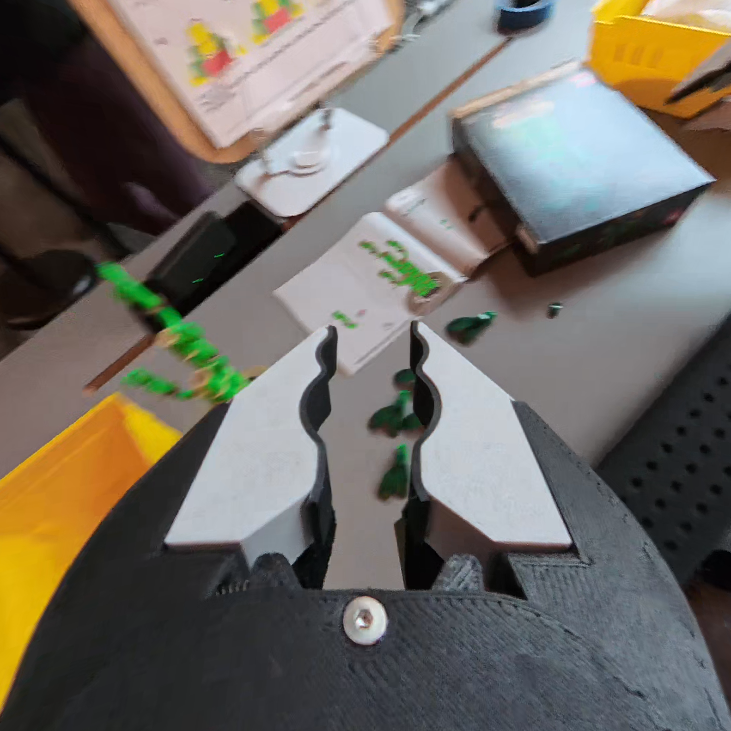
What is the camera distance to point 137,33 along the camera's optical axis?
1.210 feet

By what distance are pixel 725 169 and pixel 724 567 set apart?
1.518 feet

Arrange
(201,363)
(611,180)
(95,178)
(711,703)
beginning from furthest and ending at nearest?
(95,178)
(611,180)
(201,363)
(711,703)

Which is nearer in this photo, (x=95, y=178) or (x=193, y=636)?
(x=193, y=636)

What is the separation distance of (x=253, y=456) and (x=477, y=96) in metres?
0.726

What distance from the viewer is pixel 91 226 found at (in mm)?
1720

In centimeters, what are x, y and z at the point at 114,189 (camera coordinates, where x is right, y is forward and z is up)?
(-86.4, 129.8, 60.6)

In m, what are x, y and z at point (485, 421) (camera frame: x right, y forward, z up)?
(0.028, 0.087, -0.013)

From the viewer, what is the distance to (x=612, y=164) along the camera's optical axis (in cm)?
41.6

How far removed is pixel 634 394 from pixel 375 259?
0.340 m

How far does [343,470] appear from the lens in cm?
40.7

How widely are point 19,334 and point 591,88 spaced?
7.142 feet

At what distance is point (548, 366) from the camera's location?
0.402 metres

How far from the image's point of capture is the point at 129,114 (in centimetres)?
113.2

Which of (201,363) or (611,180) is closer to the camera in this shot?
(201,363)

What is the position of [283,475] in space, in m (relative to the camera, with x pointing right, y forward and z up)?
(-0.017, 0.076, -0.022)

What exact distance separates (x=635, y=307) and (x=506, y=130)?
271mm

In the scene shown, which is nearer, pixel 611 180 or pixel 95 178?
pixel 611 180

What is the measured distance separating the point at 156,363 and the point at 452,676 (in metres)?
0.563

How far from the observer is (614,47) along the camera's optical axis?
0.483 metres

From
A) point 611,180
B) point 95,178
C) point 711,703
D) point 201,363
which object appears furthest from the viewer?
point 95,178

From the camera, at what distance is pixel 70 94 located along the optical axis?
3.407 ft

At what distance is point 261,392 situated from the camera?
0.099m
